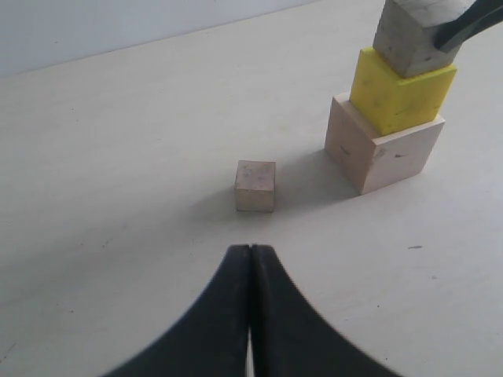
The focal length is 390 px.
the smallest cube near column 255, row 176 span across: 4cm
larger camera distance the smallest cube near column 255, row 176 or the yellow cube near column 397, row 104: The smallest cube
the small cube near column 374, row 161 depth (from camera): 38cm
